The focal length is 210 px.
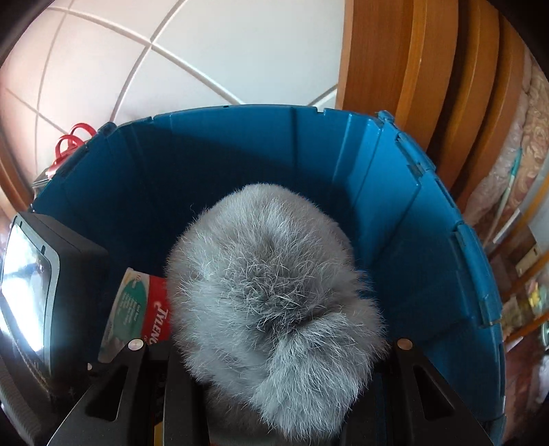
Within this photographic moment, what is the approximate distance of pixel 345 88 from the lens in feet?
0.96

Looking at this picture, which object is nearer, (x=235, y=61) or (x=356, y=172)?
(x=356, y=172)

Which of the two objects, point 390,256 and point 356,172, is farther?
point 356,172

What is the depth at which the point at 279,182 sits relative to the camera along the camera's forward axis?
29.0 centimetres

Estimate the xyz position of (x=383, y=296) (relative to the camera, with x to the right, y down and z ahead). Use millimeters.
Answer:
(102, 57, 167)

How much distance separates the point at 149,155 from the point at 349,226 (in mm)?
307

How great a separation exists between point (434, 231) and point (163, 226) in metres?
0.41

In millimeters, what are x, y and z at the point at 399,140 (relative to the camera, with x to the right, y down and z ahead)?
(121, -87, 156)

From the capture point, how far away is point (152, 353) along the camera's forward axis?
2.71 inches

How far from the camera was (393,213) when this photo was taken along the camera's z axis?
0.540ft

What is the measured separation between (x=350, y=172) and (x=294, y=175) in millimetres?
78

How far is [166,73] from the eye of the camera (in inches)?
13.40

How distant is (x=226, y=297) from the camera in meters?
0.06

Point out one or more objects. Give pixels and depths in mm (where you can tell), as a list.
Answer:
- container (429,240): 115 mm
- tiled floor (206,45)
- Tylenol box (144,305)

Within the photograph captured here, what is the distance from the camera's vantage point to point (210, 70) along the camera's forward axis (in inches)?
13.78

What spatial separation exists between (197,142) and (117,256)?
20.2 centimetres

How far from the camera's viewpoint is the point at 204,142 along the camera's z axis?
25.0cm
